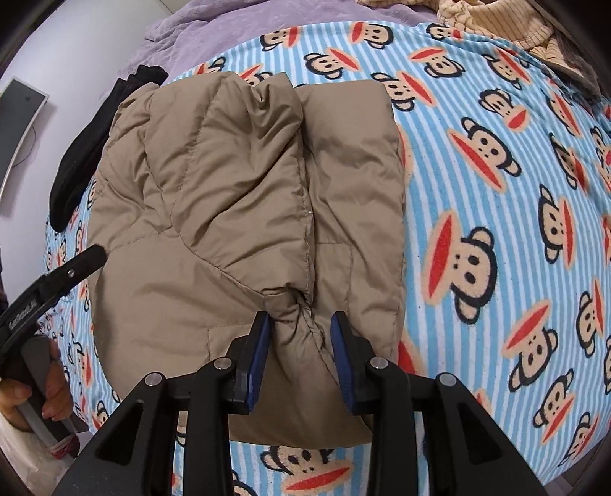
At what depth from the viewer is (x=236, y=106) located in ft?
0.390

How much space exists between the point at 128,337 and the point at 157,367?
3.0 cm

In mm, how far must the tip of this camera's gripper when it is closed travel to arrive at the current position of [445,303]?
117

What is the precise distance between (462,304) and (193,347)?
0.189 meters

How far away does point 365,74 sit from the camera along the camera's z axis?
0.728ft

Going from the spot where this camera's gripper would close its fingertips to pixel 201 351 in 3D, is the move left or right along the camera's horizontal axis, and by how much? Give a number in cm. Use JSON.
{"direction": "left", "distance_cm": 5.0}

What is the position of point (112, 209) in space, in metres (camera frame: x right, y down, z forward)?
(-0.156, -0.043, 0.147)

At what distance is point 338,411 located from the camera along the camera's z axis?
9.1 centimetres

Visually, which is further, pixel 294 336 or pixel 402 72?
pixel 402 72

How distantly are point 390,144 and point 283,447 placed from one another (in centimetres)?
24.5

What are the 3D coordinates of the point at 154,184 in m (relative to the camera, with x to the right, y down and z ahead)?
(-0.100, -0.053, 0.135)

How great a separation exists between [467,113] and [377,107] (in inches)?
6.90

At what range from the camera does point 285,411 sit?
0.318ft

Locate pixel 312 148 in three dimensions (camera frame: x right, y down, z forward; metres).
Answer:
(0.008, -0.065, 0.126)

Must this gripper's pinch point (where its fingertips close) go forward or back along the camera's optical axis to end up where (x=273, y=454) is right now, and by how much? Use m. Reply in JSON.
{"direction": "forward", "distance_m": 0.031}

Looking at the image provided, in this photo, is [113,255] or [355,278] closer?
[355,278]

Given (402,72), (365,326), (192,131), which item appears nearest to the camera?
(365,326)

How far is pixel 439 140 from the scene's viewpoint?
0.596 feet

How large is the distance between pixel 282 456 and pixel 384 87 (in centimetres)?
30.9

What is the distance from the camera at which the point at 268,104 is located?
0.117m

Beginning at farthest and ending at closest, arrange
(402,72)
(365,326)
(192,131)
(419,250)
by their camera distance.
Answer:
(402,72) → (419,250) → (192,131) → (365,326)

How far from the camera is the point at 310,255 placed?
109mm

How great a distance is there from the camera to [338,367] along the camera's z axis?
8.4cm

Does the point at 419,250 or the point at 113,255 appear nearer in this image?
the point at 113,255

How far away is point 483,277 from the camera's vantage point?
0.149 metres

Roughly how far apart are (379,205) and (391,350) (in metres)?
0.069

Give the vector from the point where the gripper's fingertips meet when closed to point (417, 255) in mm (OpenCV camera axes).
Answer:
(93, -40, 41)
